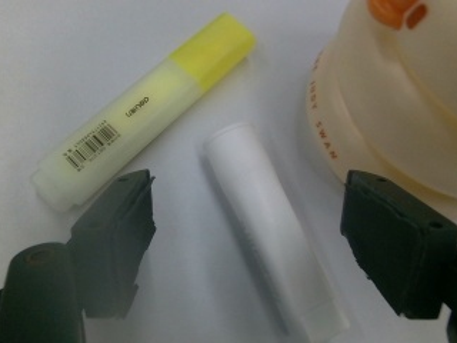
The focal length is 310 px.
With only leftward moves allowed in the camera's view, which of the white tube near 267,236 or the cream cup near 433,93 should be moved to close the gap between them?
Options: the white tube | the cream cup
the cream cup
If a divider were set up midway between the white tube near 267,236 and the cream cup near 433,93, which compartment would the cream cup near 433,93 end up in, from the camera's view: left or right?
Options: left | right
right
If I flick the yellow highlighter near 147,116 sideways toward whichever left-or-right border of the image is closest, does it go left or right?
Options: left | right
left
Which would a tape measure from the camera show a smaller reading for, the yellow highlighter near 147,116 or the cream cup near 433,93?
Options: the yellow highlighter | the cream cup
the cream cup
If the items were numbered upward starting from the bottom of the picture, which of the white tube near 267,236 or the cream cup near 433,93 gets the smaller number?
Options: the white tube | the cream cup
the white tube
